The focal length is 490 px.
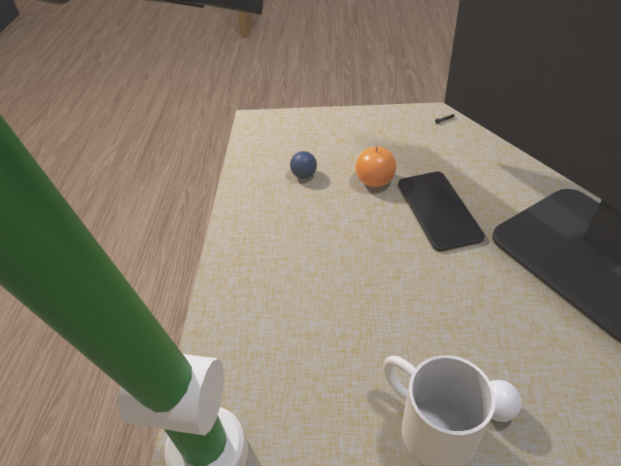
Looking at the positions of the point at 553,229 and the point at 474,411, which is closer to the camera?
the point at 474,411

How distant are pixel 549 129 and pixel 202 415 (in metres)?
0.516

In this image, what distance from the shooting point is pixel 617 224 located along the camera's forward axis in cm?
59.4

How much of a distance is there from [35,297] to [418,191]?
59.5 cm

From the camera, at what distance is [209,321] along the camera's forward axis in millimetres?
608

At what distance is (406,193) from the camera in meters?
0.735

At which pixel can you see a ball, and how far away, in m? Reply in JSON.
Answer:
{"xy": [505, 401], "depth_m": 0.477}

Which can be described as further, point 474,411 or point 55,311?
point 474,411

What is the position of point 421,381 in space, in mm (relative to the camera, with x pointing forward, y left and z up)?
(479, -108, -144)

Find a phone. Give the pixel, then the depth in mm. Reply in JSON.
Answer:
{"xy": [440, 211], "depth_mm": 704}

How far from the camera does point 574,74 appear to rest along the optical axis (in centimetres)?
54.7

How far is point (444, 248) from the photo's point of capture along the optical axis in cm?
65.8

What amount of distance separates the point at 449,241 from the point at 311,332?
0.227 meters

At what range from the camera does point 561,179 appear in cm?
74.8

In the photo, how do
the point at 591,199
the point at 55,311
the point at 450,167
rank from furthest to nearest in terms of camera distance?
the point at 450,167, the point at 591,199, the point at 55,311

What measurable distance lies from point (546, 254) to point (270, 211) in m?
0.383

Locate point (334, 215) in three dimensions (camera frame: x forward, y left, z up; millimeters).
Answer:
(724, -36, 26)

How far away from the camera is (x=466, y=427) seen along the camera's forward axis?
1.625ft

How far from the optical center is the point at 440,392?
506 millimetres

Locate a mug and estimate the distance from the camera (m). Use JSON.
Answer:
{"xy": [445, 405], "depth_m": 0.512}
